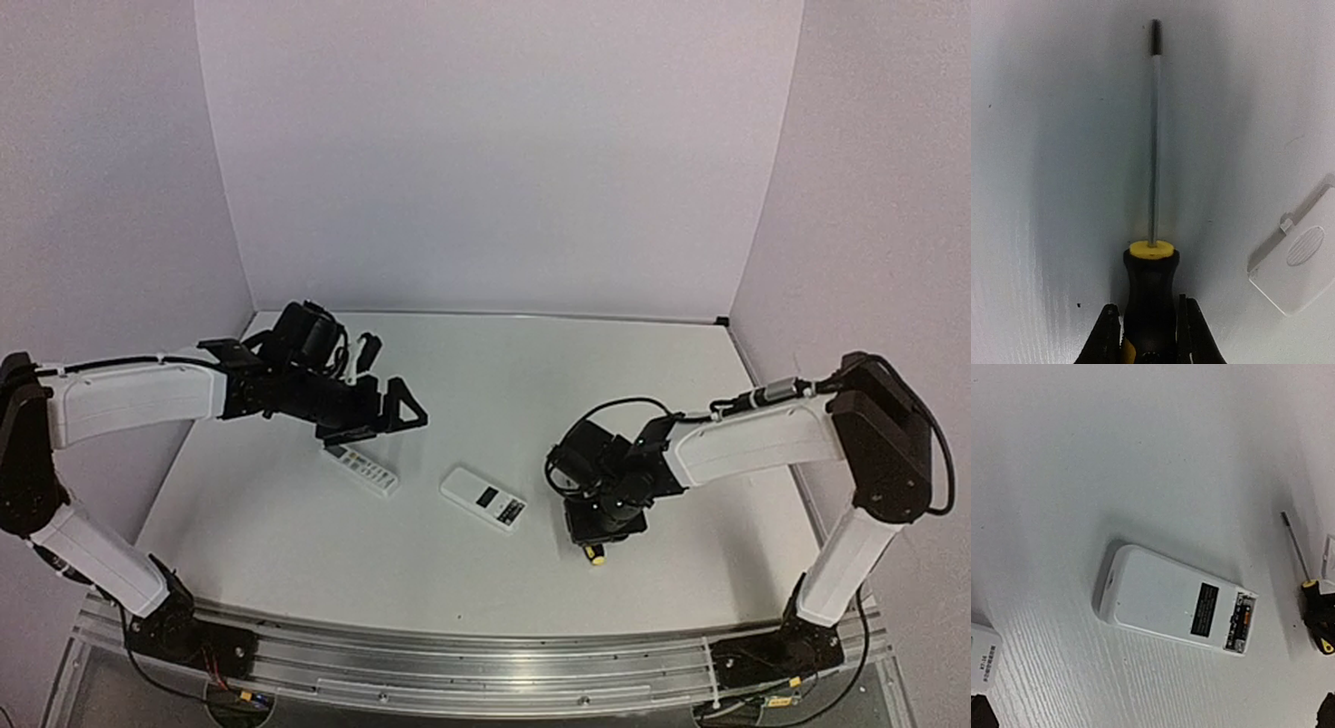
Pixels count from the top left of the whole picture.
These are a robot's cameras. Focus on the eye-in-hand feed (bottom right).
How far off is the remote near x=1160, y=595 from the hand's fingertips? It measures 0.155 metres.
